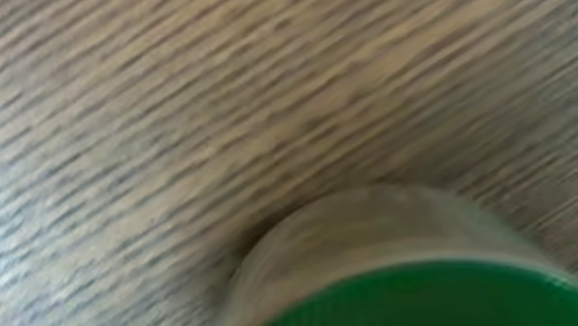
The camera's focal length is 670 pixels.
How far is pixel (149, 69) from pixel (368, 40)? Measure in centimeters. Digits only. -> 4.2
From this vantage point, how far off is pixel (244, 234)? Measure in centimeters. Digits only. -> 13.7
In this picture, how far from the camera is pixel (407, 209)? Measure in centimeters. Digits only. -> 12.6
What's the depth of pixel (531, 15) in this frame? Measure in centimeters. Digits only. -> 12.8
What depth does the camera see pixel (226, 133) at? Measure in centimeters. Digits only. -> 13.5
